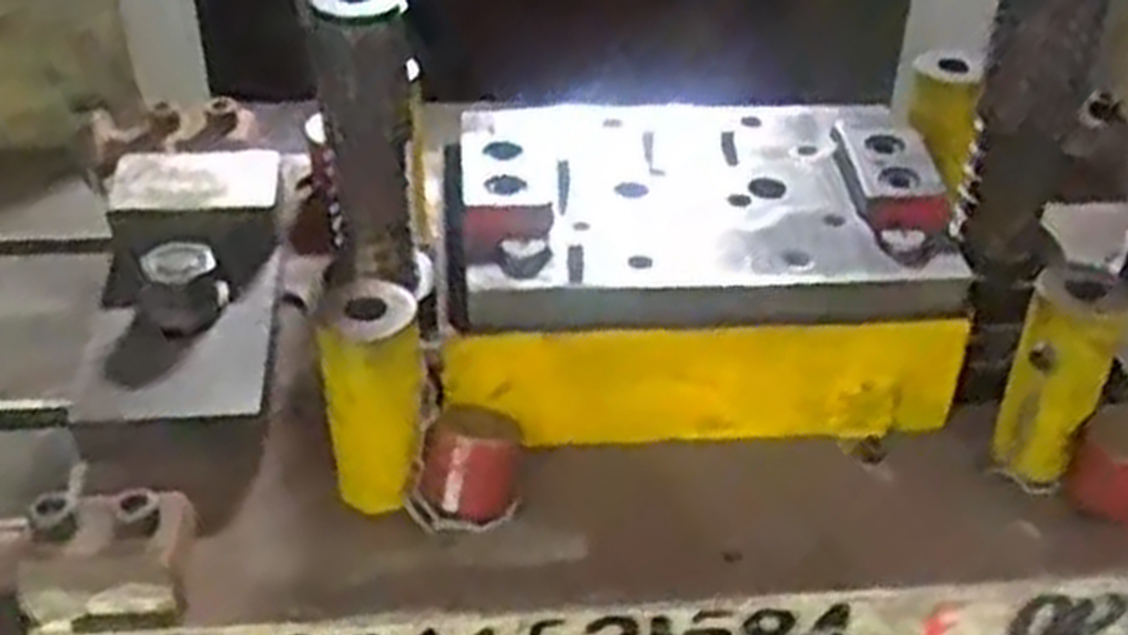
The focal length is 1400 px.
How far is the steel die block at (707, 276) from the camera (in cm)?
67.5
